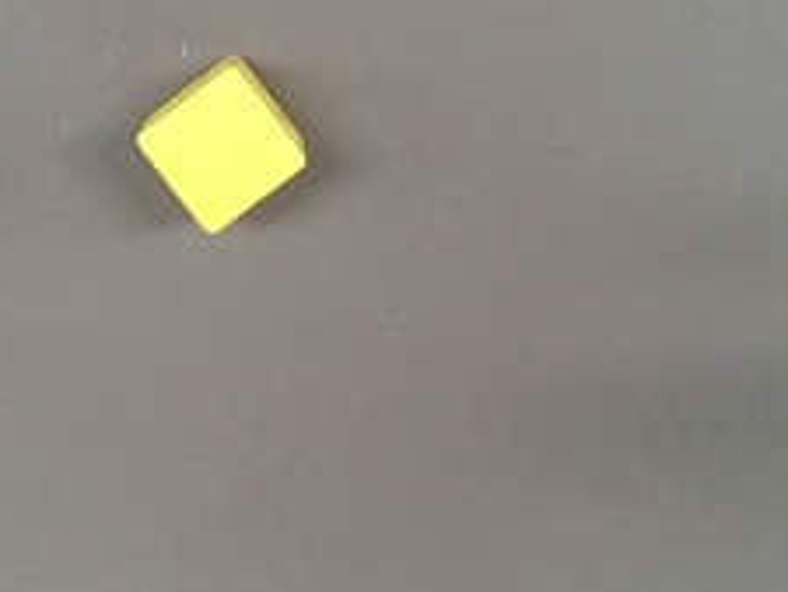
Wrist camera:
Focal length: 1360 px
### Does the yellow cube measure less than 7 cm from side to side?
Yes

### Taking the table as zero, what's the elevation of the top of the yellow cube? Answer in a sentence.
It reaches 5.1 cm.

